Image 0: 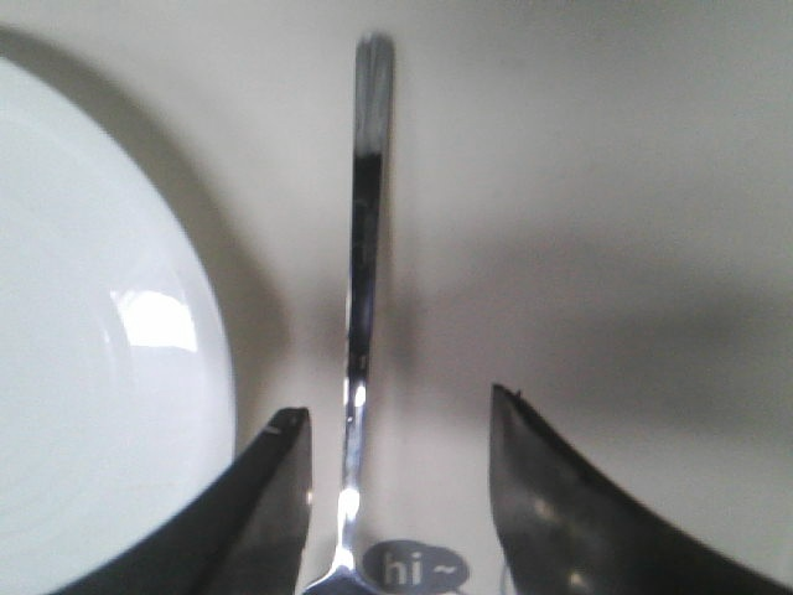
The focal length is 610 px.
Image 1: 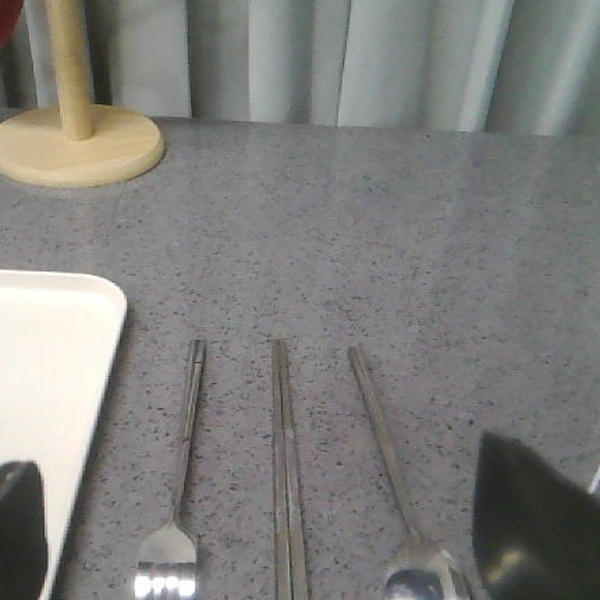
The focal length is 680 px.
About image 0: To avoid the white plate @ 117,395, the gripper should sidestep right.
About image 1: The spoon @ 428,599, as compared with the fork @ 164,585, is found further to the right in the image.
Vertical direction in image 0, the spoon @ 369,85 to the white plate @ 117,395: down.
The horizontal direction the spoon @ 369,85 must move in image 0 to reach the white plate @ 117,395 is left.
